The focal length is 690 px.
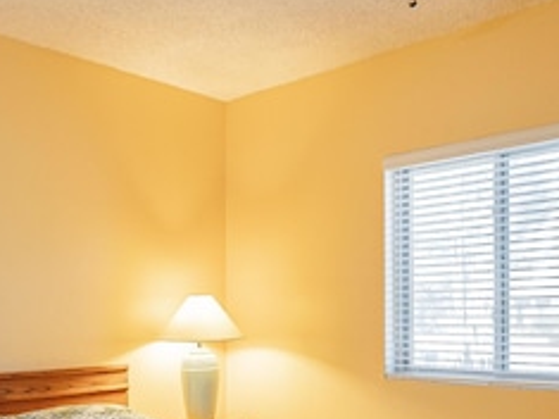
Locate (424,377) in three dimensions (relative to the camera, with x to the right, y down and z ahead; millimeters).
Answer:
(774, 898, 3562)

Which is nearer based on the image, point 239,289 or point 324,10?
point 324,10

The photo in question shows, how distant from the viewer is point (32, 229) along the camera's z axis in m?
3.68

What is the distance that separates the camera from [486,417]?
3.27m

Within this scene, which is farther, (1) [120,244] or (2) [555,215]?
(1) [120,244]

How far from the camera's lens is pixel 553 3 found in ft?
10.8

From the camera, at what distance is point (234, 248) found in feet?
15.1

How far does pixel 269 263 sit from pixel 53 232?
132cm

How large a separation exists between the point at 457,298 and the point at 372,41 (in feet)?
4.69

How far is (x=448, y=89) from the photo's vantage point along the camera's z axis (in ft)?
12.0

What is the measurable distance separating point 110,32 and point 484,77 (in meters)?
1.88

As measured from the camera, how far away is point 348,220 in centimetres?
400

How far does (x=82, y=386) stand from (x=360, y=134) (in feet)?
6.87

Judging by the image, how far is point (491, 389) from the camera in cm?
328

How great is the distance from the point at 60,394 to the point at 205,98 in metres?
2.12

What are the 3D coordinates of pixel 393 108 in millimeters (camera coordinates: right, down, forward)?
(629, -532, 3879)

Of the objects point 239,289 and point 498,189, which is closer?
point 498,189

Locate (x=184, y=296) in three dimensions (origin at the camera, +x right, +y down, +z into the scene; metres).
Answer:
(-0.60, 0.56, 4.35)

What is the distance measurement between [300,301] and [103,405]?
52.7 inches

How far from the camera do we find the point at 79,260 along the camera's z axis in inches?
151

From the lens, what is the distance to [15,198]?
11.9 ft
